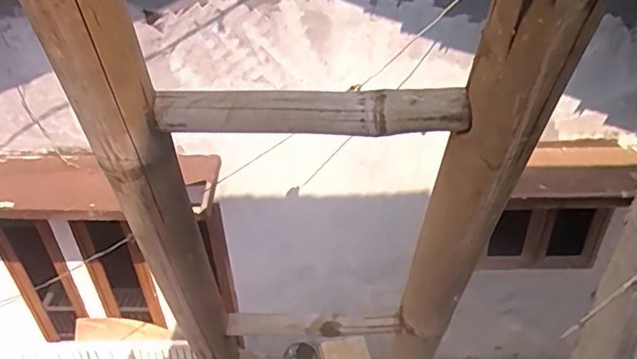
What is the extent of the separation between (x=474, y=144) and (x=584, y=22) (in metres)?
0.13

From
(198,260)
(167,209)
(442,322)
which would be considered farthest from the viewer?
(442,322)

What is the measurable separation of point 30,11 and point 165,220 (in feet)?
0.80

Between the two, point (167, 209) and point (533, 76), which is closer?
point (533, 76)

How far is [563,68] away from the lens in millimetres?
362

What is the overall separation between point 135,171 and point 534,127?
333mm

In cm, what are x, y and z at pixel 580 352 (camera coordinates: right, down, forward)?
(52.7, 34.8, 109.6)

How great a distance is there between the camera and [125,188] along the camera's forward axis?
494 millimetres

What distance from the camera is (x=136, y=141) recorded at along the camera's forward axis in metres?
0.46

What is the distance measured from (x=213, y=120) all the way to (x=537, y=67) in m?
0.25

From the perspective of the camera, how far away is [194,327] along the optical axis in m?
0.74

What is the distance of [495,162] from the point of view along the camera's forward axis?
0.44 m

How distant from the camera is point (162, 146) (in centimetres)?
48.9

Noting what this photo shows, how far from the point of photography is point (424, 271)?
64.2 cm

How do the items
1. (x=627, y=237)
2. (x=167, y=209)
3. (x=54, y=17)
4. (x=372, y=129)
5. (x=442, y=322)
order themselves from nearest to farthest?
(x=54, y=17) → (x=372, y=129) → (x=167, y=209) → (x=442, y=322) → (x=627, y=237)

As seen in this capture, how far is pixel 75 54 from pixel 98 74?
2.2cm

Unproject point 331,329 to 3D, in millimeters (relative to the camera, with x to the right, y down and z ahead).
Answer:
(19, 223, 810)

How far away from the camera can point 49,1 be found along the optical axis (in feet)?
1.12

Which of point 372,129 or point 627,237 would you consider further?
point 627,237

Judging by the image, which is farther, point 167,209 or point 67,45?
point 167,209

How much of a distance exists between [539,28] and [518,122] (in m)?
0.08

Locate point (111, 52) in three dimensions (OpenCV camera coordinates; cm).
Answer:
(-14.2, -8.7, 37.4)

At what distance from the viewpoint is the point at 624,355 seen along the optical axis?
0.97m
